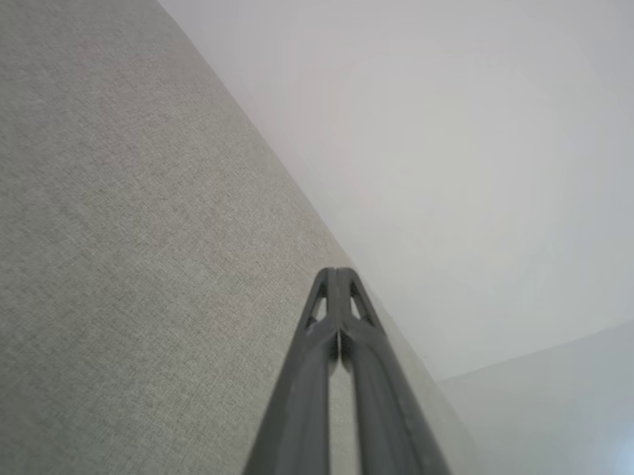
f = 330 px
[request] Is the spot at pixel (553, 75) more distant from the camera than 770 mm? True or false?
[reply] False
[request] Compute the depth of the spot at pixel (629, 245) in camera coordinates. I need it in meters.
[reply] Estimated at 0.576 m.
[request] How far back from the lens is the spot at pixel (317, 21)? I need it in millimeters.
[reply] Around 458 mm.
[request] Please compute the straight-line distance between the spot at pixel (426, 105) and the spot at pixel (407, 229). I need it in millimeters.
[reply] The distance is about 236 mm.
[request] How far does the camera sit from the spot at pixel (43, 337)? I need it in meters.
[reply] Estimated at 0.146 m.
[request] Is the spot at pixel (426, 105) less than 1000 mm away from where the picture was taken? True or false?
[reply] True
